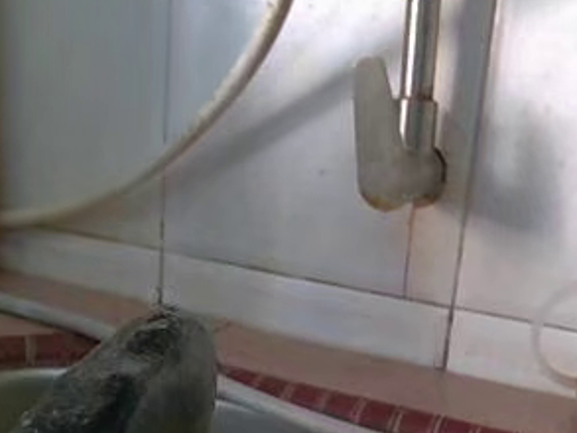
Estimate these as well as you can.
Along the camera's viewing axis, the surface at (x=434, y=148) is 41.4 cm out.
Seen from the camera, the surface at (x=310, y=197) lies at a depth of 47.1 cm.
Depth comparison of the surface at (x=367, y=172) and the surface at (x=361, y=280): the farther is the surface at (x=361, y=280).
